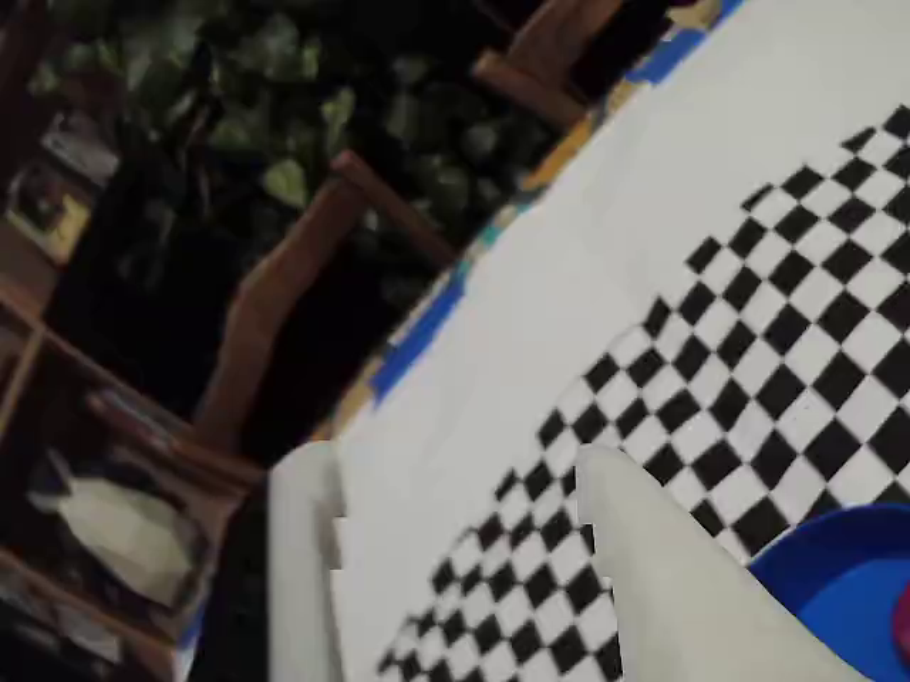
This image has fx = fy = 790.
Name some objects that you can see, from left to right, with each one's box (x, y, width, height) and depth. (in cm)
- wooden shelf: [0, 219, 60, 101]; 122.7 cm
- wooden shelf: [0, 547, 172, 132]; 124.8 cm
- wooden shelf: [0, 330, 46, 113]; 119.3 cm
- white vase: [28, 452, 167, 156]; 127.5 cm
- green leafy plant: [33, 0, 519, 288]; 91.5 cm
- wooden chair: [193, 151, 263, 301]; 82.9 cm
- wooden chair: [473, 0, 150, 129]; 63.8 cm
- blue bowl: [751, 504, 159, 178]; 22.6 cm

